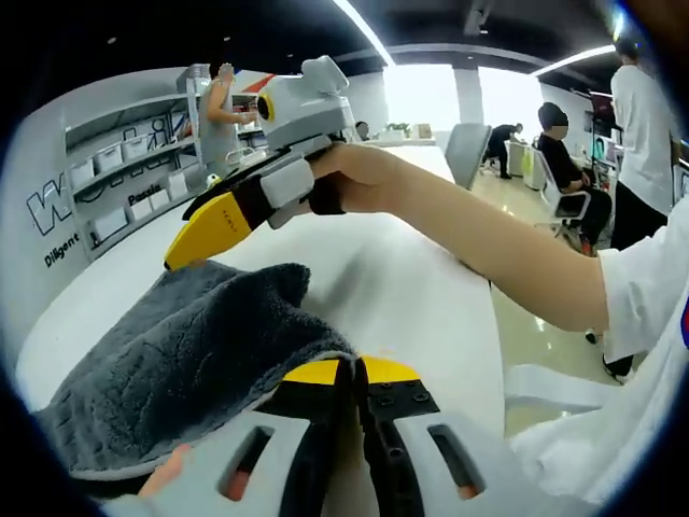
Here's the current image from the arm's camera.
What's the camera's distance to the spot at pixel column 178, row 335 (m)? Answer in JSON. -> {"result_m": 0.10}
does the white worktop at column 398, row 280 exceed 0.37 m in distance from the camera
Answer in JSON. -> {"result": false}
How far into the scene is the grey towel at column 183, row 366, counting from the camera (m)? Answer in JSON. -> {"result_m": 0.09}
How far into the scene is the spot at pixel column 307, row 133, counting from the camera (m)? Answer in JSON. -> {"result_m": 0.16}
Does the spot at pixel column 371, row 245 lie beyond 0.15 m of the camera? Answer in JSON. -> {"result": true}
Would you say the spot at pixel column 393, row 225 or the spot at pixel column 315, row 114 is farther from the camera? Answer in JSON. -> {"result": "spot at pixel column 393, row 225"}
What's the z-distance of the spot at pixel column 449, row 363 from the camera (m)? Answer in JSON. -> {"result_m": 0.12}
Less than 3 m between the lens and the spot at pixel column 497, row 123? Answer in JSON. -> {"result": false}
